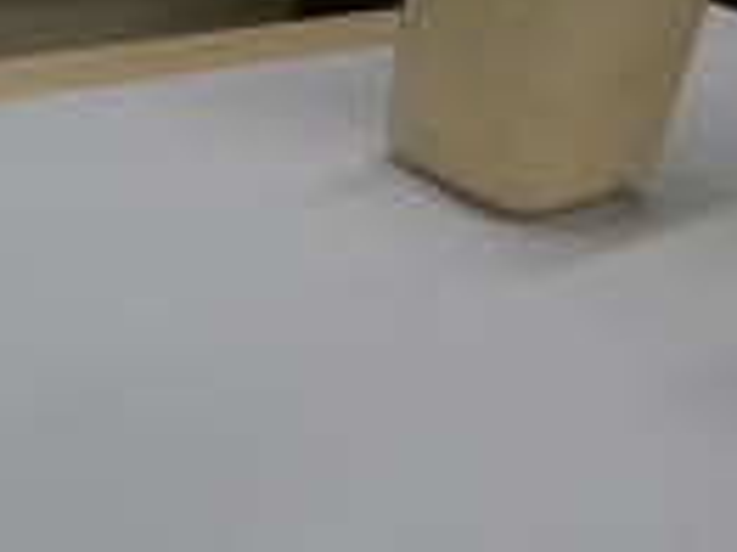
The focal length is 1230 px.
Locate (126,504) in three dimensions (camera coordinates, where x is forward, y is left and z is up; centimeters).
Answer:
(27.2, 5.6, -5.2)

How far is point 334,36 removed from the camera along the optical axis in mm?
681

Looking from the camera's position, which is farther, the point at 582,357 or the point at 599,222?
the point at 599,222

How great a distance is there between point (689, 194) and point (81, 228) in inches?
9.29

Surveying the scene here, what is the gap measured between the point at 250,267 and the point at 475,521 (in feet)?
0.419

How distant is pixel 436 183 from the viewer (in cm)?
46.8

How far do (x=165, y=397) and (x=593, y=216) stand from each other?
0.203m

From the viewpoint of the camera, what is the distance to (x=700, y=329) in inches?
15.62

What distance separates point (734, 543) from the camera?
0.990 feet

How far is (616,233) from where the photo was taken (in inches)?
17.73

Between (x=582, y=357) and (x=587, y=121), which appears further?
(x=587, y=121)

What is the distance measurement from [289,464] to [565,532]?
0.066 metres

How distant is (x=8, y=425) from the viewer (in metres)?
0.291

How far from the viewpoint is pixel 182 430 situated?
301 millimetres

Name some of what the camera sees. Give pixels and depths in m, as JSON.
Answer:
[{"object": "cup", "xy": [559, 25], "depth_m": 0.412}]

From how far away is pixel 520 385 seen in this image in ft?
1.146

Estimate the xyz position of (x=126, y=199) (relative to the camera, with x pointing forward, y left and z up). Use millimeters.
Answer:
(415, 83, 26)
